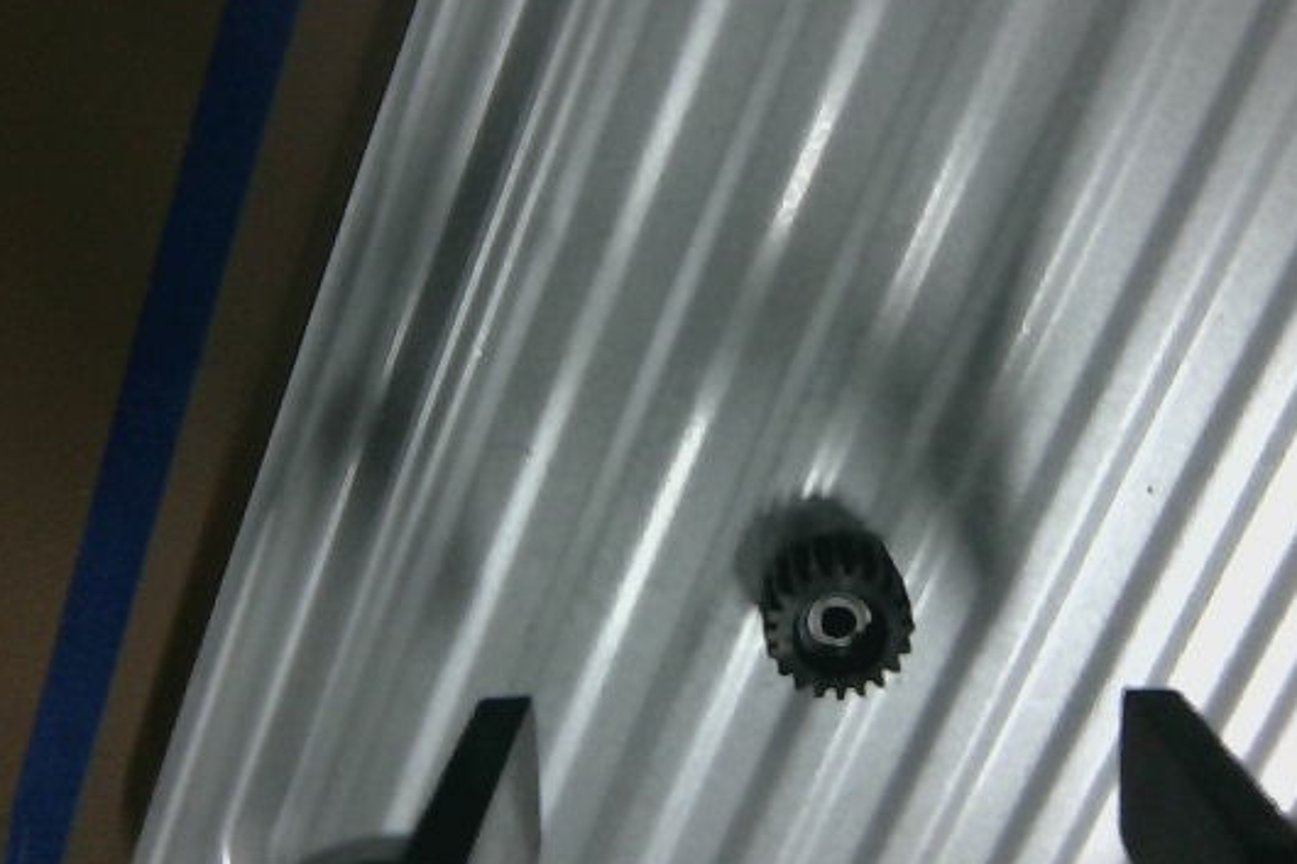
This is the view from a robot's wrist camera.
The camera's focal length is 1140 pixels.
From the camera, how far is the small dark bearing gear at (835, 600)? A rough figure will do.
Looks like 16 cm.
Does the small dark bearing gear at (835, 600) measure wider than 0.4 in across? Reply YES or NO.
YES
